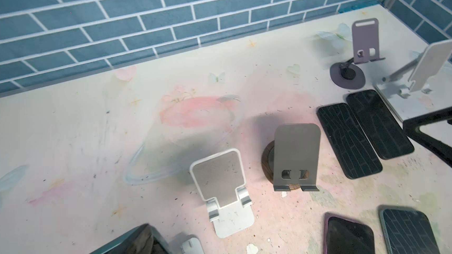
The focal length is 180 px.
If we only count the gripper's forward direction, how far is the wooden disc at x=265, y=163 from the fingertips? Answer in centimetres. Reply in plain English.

In the pointing direction, the distance still to close between the jaws and the wooden disc at x=265, y=163 is 19.6 cm.

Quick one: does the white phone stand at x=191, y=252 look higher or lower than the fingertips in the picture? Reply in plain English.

The white phone stand at x=191, y=252 is lower in the picture.

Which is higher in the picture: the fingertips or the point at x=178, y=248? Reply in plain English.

The fingertips are higher in the picture.

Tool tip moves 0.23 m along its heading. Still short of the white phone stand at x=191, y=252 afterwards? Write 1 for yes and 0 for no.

0

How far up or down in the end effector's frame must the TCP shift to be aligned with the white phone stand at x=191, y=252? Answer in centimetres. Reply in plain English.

In the end effector's frame, the vertical correction needed to align with the white phone stand at x=191, y=252 is 19.3 cm down.

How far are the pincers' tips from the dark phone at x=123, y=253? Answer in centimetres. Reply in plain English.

The Euclidean distance from the gripper fingertips to the dark phone at x=123, y=253 is 5.3 cm.

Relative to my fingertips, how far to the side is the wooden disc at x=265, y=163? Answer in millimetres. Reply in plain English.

Lining my fingers up with the wooden disc at x=265, y=163 takes a sideways move of 49 mm right.

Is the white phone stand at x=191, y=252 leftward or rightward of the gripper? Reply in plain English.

Horizontally, the white phone stand at x=191, y=252 is offset from the gripper to the left.

